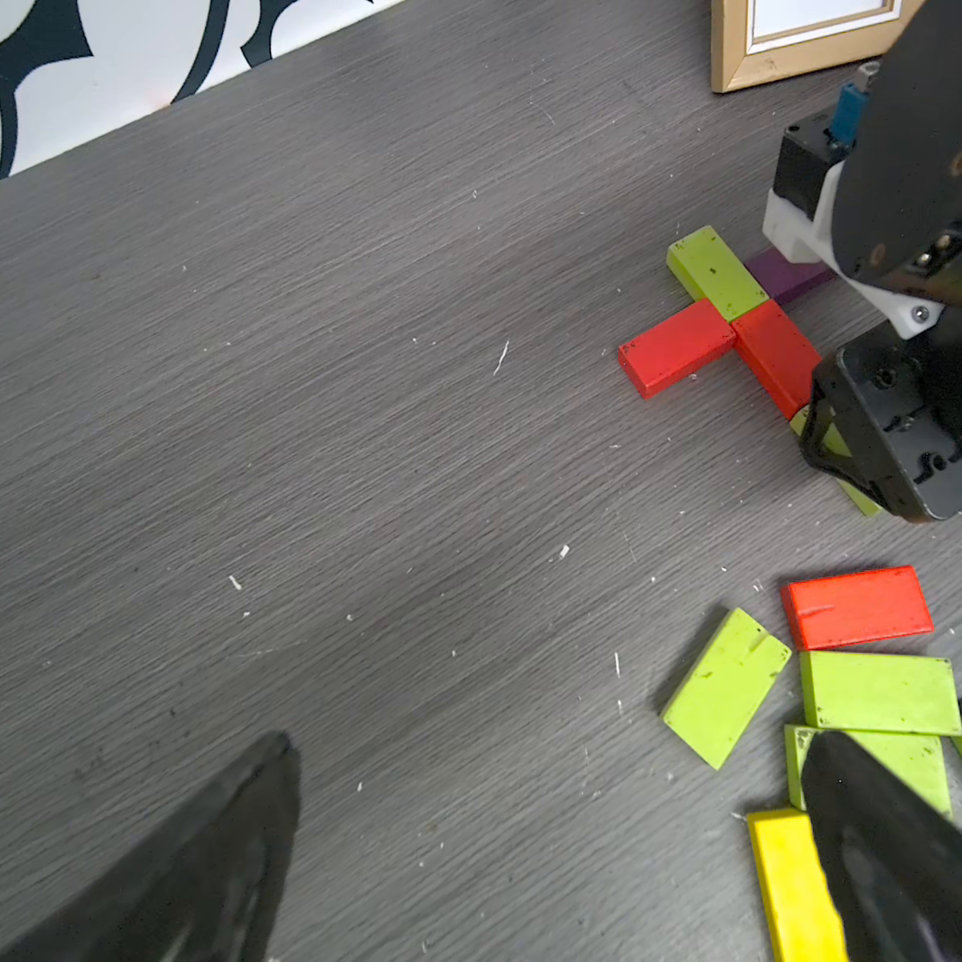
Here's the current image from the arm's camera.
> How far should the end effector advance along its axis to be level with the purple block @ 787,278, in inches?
around 10in
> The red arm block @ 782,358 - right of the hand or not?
yes
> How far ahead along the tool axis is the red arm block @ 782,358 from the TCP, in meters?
around 0.22m
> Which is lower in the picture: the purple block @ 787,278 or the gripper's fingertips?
the gripper's fingertips
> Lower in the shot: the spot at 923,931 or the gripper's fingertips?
the spot at 923,931
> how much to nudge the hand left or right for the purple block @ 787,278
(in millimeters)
right by 140mm
